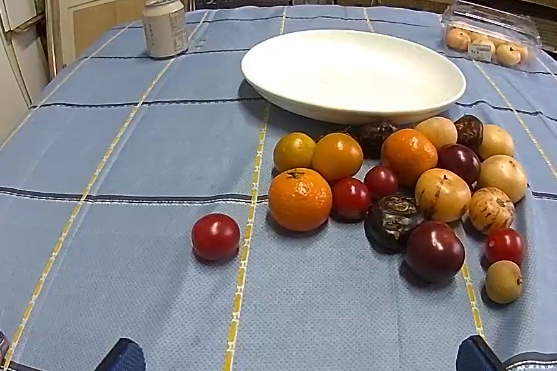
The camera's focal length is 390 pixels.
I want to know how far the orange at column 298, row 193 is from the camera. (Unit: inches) 10.5
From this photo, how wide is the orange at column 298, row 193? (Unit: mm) 44
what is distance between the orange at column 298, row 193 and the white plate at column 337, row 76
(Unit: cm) 25.4
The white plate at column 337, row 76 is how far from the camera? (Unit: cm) 45.3
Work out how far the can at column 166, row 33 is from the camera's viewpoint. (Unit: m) 0.492
